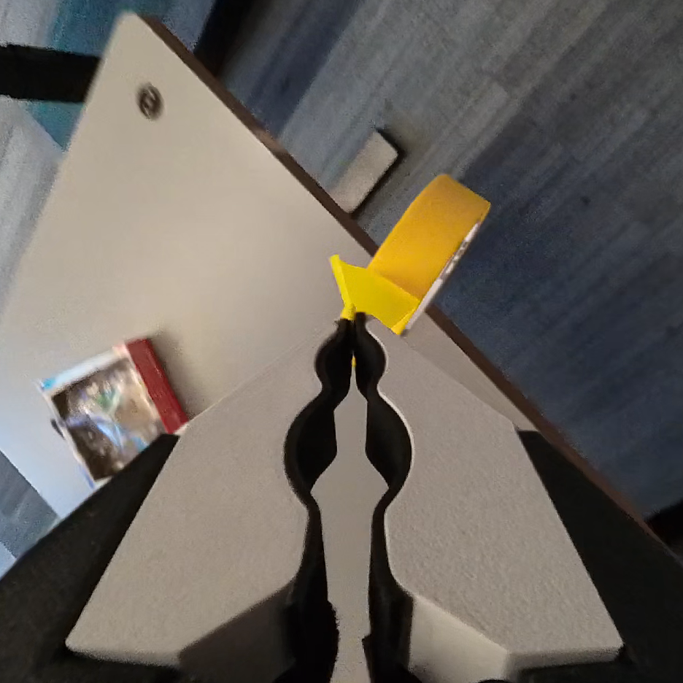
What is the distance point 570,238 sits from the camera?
1.22 m

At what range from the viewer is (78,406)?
2.777 ft

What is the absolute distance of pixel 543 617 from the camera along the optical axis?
65 millimetres

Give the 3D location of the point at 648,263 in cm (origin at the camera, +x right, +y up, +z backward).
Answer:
(61.6, 14.9, -116.2)

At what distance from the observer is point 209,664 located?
0.209 feet

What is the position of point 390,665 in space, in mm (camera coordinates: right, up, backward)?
(50, -320, -553)

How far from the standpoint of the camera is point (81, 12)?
162.0 centimetres

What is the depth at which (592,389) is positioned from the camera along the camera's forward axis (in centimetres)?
127.8

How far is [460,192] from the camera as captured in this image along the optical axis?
189mm

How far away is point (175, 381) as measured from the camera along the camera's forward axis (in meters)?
0.79

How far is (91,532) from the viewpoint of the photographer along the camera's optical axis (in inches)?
3.09

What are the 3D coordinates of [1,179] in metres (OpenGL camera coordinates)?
(-1.076, 0.503, -1.952)
